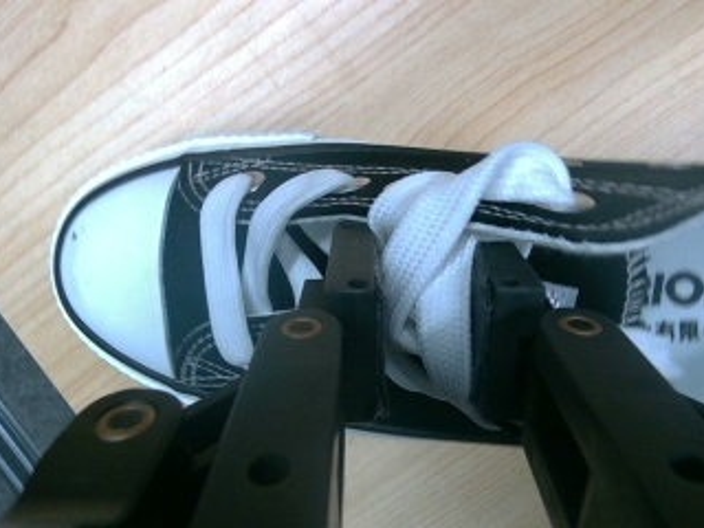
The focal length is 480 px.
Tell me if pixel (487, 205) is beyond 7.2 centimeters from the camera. yes
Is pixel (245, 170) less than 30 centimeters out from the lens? yes
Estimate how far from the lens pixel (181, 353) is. Roughly 15.9 centimeters.
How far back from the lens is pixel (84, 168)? About 18.0 centimeters.
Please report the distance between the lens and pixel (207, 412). 7.0 centimeters.
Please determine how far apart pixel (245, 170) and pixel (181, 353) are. It comes to 6.4 centimeters.
